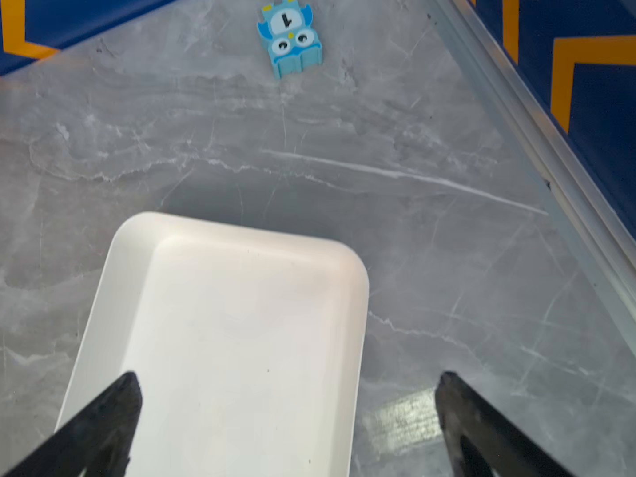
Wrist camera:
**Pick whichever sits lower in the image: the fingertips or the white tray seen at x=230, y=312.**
The fingertips are lower in the image.

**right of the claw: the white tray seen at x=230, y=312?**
Nope.

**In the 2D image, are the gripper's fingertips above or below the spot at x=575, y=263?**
The gripper's fingertips appear below the spot at x=575, y=263 in the 2D image.

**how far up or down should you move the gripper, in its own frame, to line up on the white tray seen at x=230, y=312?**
Shift 3.2 in down.

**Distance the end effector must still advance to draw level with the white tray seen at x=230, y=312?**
The white tray seen at x=230, y=312: 4.7 in.

